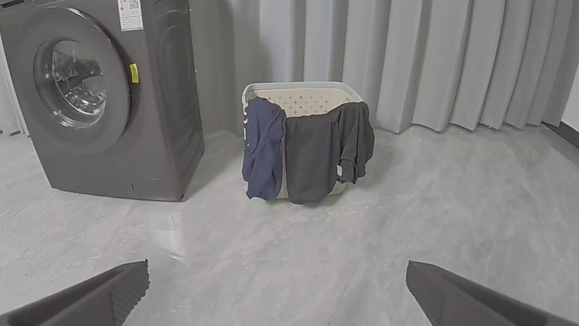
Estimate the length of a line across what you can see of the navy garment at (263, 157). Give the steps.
Real size ≈ 29.2 cm
Opposite edges: (261, 197), (266, 100)
Apparent size = sqrt((266 - 261)^2 + (197 - 100)^2) = 97 px
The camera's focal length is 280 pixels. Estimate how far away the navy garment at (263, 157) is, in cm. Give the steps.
Depth = focal length * real size / apparent size = 280 * 29.2 / 97 = 84.3 cm
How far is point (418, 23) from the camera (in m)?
1.137
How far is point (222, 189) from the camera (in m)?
1.027
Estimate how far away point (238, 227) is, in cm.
85.8
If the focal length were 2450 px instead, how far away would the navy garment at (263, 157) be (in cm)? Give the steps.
Depth = focal length * real size / apparent size = 2450 * 29.2 / 97 = 737.5 cm
